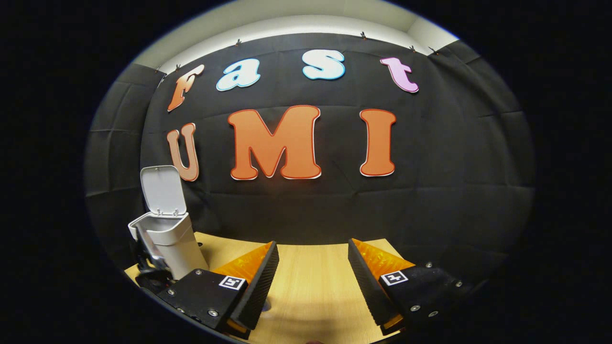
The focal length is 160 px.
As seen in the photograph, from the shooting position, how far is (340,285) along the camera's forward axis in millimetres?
375

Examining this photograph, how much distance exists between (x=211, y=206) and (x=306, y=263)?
51.6 cm

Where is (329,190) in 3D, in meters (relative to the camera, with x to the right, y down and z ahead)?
(0.085, 0.065, 0.577)

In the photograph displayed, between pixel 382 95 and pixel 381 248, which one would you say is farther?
pixel 381 248

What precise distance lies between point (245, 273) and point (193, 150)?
0.683m

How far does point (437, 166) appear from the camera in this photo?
1.736 feet

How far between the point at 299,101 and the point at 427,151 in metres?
0.604

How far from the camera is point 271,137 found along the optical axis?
53.0 centimetres

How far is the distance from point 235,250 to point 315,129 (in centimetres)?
68.5

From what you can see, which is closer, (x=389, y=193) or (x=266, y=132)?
(x=266, y=132)

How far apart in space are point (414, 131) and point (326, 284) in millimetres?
758

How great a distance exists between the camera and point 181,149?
1.820 feet

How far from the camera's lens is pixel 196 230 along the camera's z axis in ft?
2.132

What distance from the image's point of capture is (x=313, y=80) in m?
0.499

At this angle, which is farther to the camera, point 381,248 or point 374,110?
point 381,248

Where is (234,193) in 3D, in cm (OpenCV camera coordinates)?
(-30.4, 8.5, 59.1)

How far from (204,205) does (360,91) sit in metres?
0.909

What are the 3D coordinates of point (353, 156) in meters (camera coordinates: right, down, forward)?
(0.172, -0.080, 0.546)

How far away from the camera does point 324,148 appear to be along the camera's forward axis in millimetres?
541

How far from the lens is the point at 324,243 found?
2.124ft

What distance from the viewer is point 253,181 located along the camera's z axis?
0.573m
